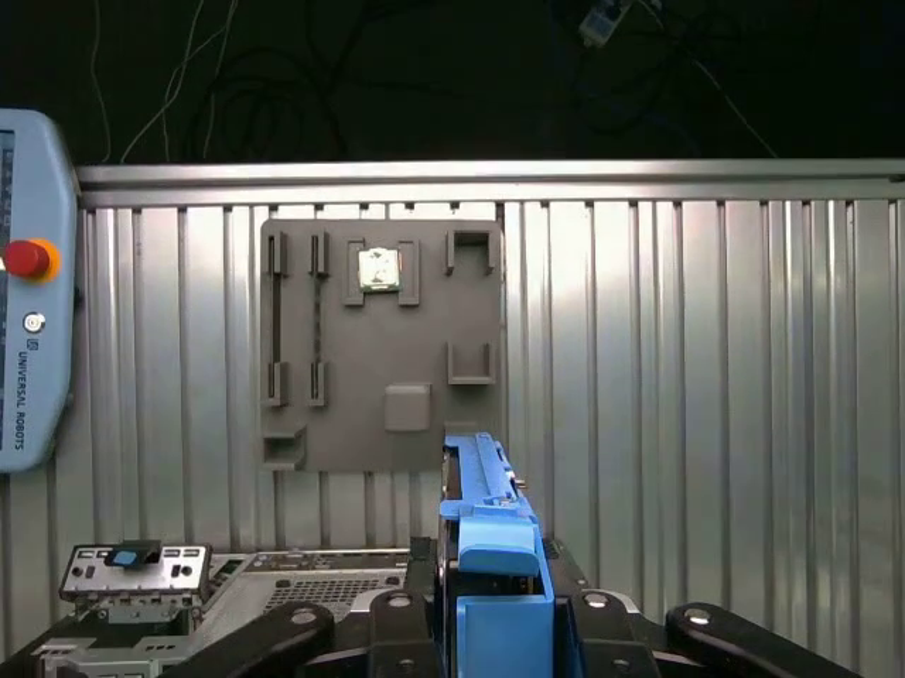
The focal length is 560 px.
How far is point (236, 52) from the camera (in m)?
1.32
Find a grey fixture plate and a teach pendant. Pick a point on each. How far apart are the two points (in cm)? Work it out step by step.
Grey fixture plate: at (383, 339), depth ~ 48.4 cm
Teach pendant: at (28, 283), depth ~ 44.9 cm
Gap in the image plane ~ 28.8 cm
Depth gap = 48.4 - 44.9 = 3.5 cm
Straight-line distance = sqrt(gap in the image plane**2 + depth gap**2) = sqrt(28.8**2 + 3.5**2) = 29.0 cm
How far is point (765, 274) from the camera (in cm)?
50.4
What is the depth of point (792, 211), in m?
0.50
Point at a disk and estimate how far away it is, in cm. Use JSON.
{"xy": [482, 509], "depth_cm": 13.8}
